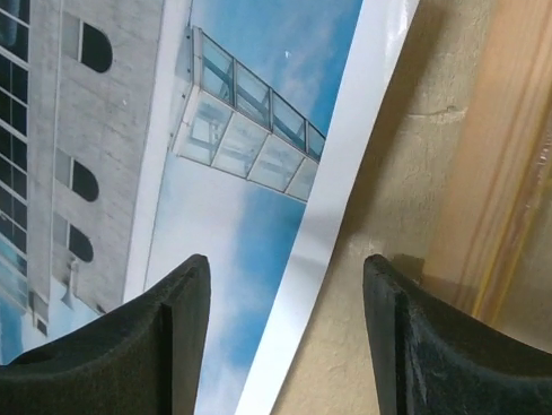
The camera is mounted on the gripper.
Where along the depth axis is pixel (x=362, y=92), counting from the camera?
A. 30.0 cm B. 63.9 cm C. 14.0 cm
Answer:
C. 14.0 cm
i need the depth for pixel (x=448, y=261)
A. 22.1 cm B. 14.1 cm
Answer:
B. 14.1 cm
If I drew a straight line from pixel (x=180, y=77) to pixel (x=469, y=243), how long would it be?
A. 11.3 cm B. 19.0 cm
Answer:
A. 11.3 cm
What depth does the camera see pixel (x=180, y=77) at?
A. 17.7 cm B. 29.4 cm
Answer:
A. 17.7 cm
